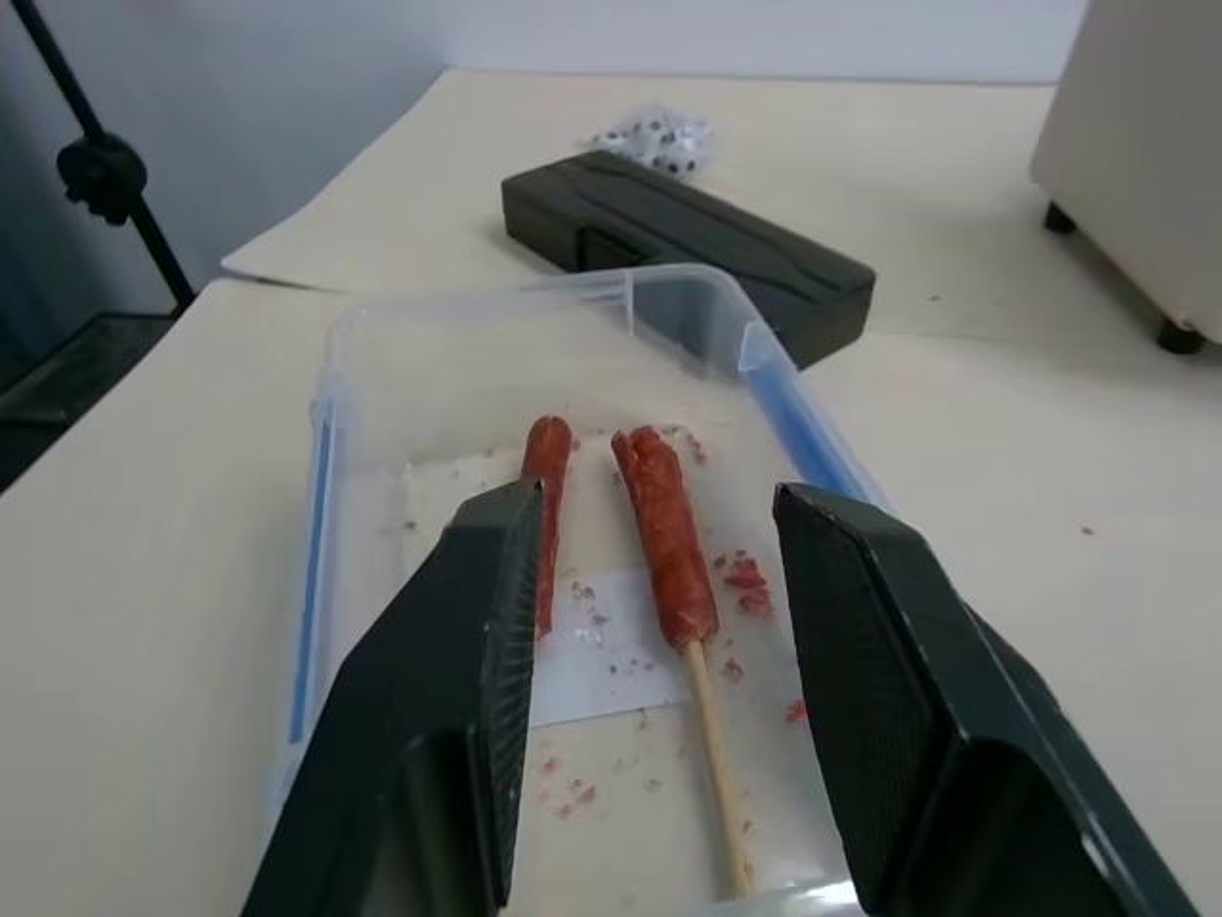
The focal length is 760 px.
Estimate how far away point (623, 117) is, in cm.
58.9
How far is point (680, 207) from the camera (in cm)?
40.1
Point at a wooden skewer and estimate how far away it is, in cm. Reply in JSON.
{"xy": [711, 725], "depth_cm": 20.1}
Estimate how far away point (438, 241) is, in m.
0.440
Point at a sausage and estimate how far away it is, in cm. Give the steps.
Position in the image: (652, 472)
Edges: (642, 542), (695, 528)
Apparent span = √((695 − 642)² + (542 − 528)²) = 55 px
True span ≈ 1.8 cm
Distance from the camera = focal length × true span ÷ apparent span = 760 × 1.8 ÷ 55 = 24.9 cm
